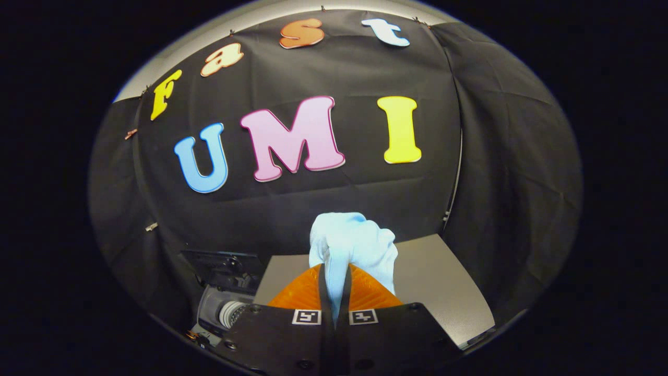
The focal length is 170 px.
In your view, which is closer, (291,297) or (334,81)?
(291,297)

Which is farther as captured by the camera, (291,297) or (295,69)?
(295,69)

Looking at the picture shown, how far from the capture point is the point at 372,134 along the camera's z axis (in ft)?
1.814

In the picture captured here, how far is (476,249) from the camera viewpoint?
555 mm

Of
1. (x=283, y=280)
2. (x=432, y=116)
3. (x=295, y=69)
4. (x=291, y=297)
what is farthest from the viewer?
(x=432, y=116)

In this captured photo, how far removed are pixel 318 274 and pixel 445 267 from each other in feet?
0.771

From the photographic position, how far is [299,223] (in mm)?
664

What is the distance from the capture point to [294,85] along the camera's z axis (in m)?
0.463

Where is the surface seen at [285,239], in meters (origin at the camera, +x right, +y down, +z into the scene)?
(-0.228, 0.221, 0.689)

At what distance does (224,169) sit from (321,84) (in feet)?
1.686

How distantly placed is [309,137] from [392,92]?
36.0 cm

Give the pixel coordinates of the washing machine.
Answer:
(227,307)

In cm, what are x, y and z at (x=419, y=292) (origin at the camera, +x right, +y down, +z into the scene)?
(12.1, 16.6, 19.4)

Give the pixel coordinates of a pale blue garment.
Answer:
[350, 245]

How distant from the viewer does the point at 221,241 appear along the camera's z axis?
67.6 cm

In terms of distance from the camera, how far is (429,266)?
238 millimetres

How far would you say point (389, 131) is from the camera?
55.1cm

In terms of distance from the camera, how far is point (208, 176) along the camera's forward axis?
558 mm

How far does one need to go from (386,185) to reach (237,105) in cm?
67.3
